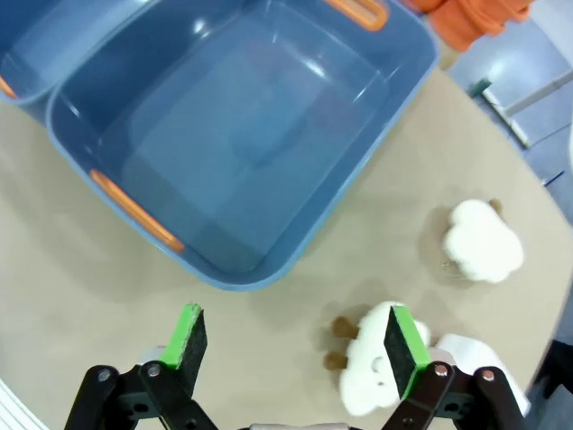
(1) Estimate depth: the spot at (558, 148). I need it in mm. No need to be exact. Number only.
Solution: 1592
(2) Estimate depth: the spot at (447, 40). I need it in mm. No need to be exact. Number only.
Solution: 402
(3) Estimate depth: the spot at (202, 101). I need it in mm. No need to be exact. Number only.
Solution: 286
(4) Estimate depth: the spot at (527, 366). I need it in mm. No need to be exact. Number only.
Solution: 321
(5) Estimate depth: the spot at (552, 130). I need it in mm. No need to be exact. Number only.
Solution: 1604
(6) Estimate depth: the spot at (293, 241). I need it in mm. No need to be exact. Number only.
Solution: 216
(7) Compute the depth of the spot at (407, 243) in camera coordinates. I need it in mm. No need to be exact. Number only.
Solution: 311
